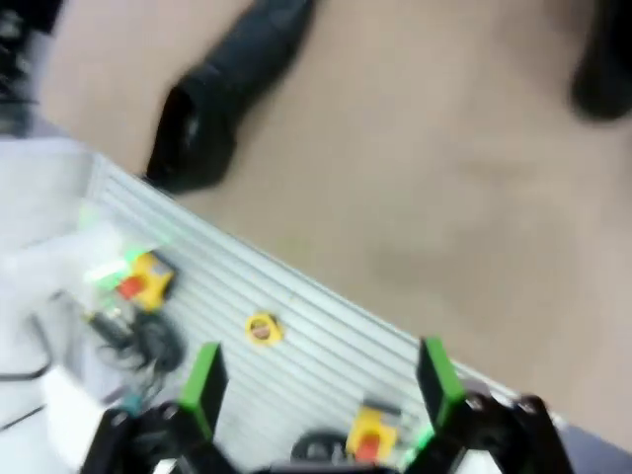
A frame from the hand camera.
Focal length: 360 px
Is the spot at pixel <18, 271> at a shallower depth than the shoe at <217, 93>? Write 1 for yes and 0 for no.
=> 0
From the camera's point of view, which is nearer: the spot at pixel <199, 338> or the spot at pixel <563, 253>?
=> the spot at pixel <563, 253>
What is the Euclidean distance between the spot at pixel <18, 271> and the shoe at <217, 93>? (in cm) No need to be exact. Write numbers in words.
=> forty-seven centimetres
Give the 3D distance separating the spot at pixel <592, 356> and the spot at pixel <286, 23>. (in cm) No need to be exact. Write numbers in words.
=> fifty centimetres
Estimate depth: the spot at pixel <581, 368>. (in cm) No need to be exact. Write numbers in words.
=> thirty-two centimetres
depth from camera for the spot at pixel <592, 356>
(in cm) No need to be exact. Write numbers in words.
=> thirty-two centimetres
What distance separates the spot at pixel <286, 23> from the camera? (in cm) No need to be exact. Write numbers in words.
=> thirty-one centimetres
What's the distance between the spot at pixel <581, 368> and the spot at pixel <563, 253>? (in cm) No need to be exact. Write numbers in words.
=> fifteen centimetres
